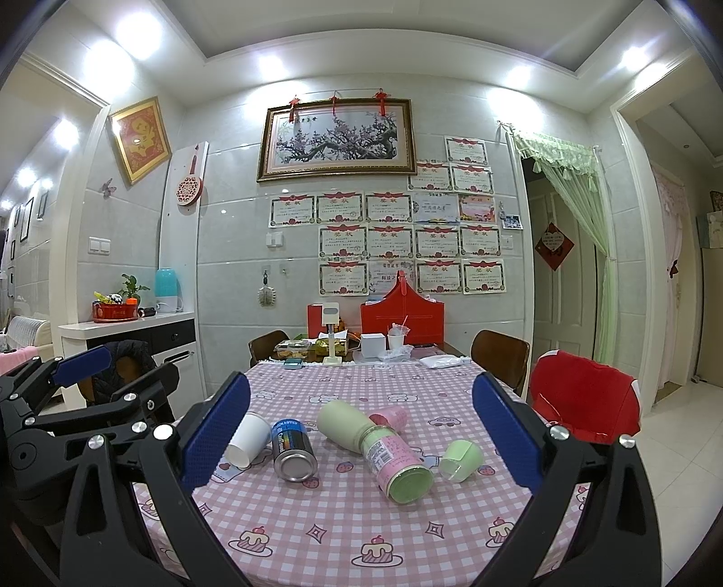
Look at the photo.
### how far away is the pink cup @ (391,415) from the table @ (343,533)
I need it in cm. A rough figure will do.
That's roughly 27 cm.

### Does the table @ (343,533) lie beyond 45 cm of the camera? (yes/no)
no

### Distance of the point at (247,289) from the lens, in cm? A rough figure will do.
Looks like 158 cm.

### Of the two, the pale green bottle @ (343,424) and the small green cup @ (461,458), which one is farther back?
The pale green bottle, by depth.

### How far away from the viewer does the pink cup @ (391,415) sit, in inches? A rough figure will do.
19 in.

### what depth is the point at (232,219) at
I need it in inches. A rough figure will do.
Depth: 62 in.

